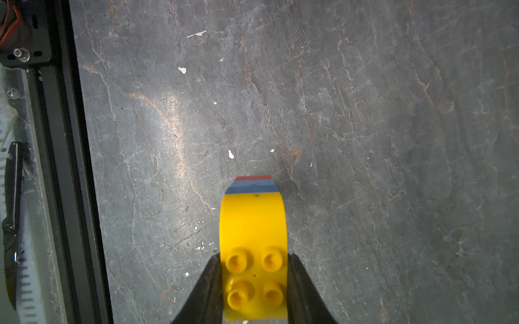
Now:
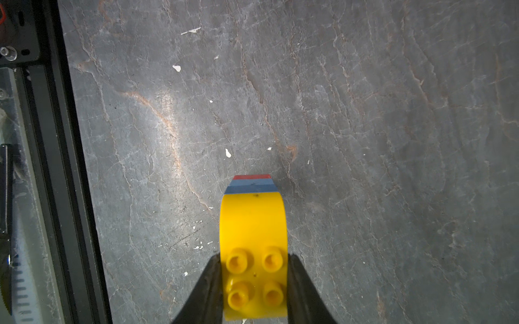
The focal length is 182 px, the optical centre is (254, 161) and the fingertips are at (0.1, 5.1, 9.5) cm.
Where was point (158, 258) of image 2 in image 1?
[159, 258]
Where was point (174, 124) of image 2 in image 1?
[178, 125]
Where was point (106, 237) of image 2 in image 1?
[109, 235]
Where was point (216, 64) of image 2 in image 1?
[221, 66]
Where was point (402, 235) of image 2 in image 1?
[407, 241]
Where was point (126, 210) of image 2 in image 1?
[129, 209]
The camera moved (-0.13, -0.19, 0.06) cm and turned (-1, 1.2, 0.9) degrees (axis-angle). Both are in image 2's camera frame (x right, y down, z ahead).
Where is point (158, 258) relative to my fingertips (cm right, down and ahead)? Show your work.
Same point in image 1: (159, 258)
Lens distortion: small
With the camera's turn undone = (159, 258) rotated by (1, -1.2, -0.9) degrees = (157, 257)
Parallax in x = 157 - 158 = -1 px, too small to triangulate
Depth by eye ~ 24.9 cm
Right of the camera ~ -13.1 cm
Down from the camera ~ 12.4 cm
Offset = (right, down, depth) - fingertips = (-13.1, 12.4, 24.9) - (0.1, 5.1, 9.5) = (-13.2, 7.3, 15.4) cm
Between the fingers? no
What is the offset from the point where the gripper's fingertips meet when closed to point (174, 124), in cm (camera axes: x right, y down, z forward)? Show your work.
Same point in image 1: (178, 125)
Lens distortion: small
With the camera's turn undone = (178, 125) rotated by (1, -1.2, -0.9) degrees = (173, 123)
Parallax in x = 173 - 174 = -1 px, too small to triangulate
Depth by eye ~ 23.2 cm
Right of the camera ~ -10.2 cm
Down from the camera ~ -4.4 cm
Offset = (right, down, depth) - fingertips = (-10.2, -4.4, 23.2) - (0.1, 5.1, 9.5) = (-10.3, -9.5, 13.7) cm
Between the fingers? no
